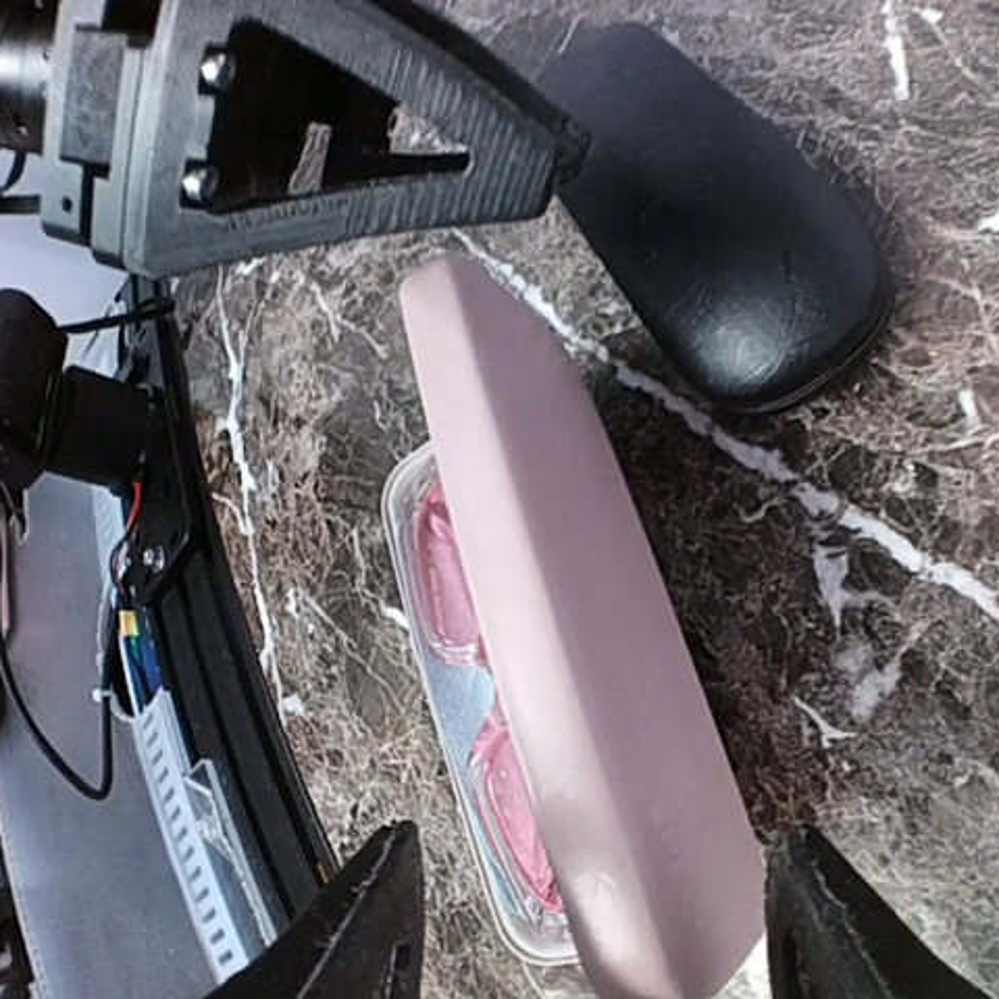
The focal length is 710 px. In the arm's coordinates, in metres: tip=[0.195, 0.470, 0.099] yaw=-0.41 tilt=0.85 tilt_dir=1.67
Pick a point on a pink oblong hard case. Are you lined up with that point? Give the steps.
Pink oblong hard case: at (637, 802)
Spot straight below the gripper: (618, 853)
Offset right in the image ≈ 0.000 m
Offset up in the image ≈ 0.008 m
Image right, in the arm's axes = (cos(yaw), sin(yaw)) = (cos(-0.41), sin(-0.41)) = (0.917, -0.399)
Image up, in the arm's axes = (-sin(yaw), cos(yaw)) = (0.399, 0.917)
Move = offset right * image right + offset up * image up = 0.000 * (0.917, -0.399) + 0.008 * (0.399, 0.917) = (0.003, 0.007) m
Target = tip + move = (0.195, 0.470) + (0.003, 0.007) = (0.198, 0.477) m
Distance to move = sqrt(0.003^2 + 0.007^2) = 0.008 m
Lined up (within 0.02 m)? 0.008 < 0.02, so yes
